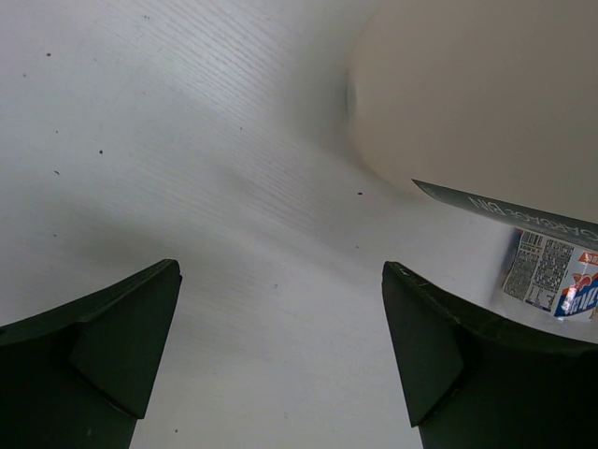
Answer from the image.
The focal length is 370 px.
**Question:** Camera distance of the spot at pixel <580, 64>? No need to be exact.
**Answer:** 11 cm

**Question:** Given the spot at pixel <589, 258> and the spot at pixel <44, 387>, return the one farther from the camera.
**Answer:** the spot at pixel <589, 258>

**Question:** What's the depth to the spot at pixel <349, 136>? No need to be exact.
**Answer:** 28 cm

**Question:** Is the camera more than 20 cm away from the spot at pixel <431, 242>?
**Answer:** yes

**Question:** distance camera the spot at pixel <232, 146>
No need to be exact.
**Answer:** 25 cm

